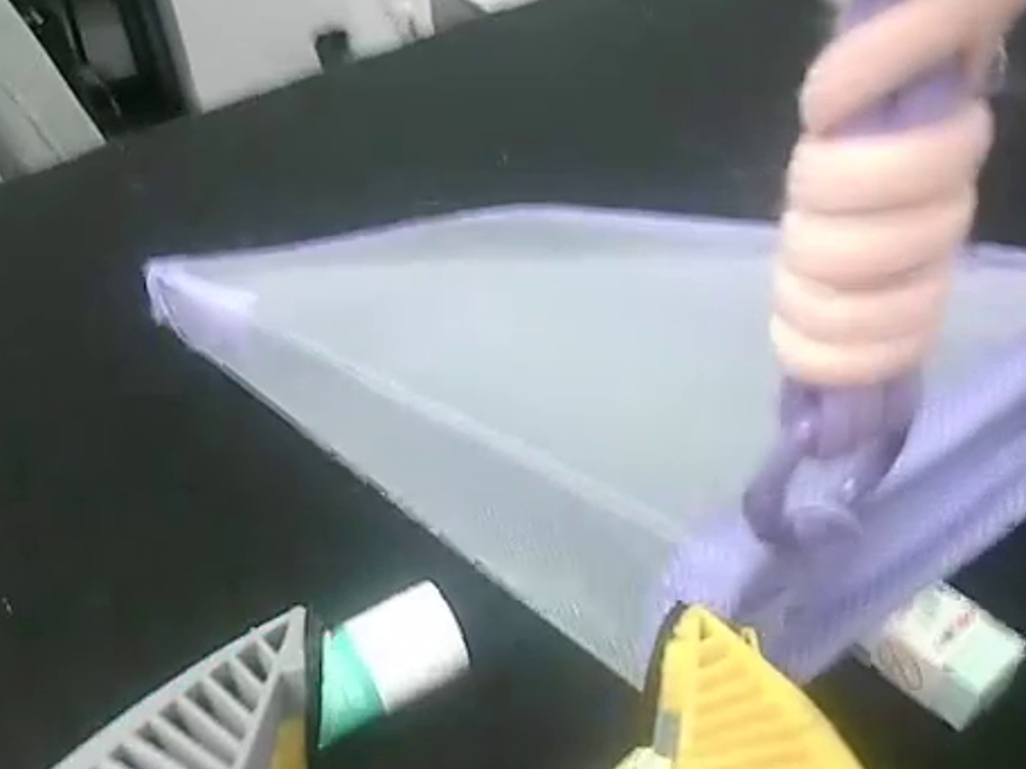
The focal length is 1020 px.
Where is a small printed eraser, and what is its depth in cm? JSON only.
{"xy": [941, 648], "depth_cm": 21.5}
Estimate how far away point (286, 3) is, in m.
1.595
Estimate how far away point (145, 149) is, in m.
0.428
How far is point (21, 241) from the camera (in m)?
0.391
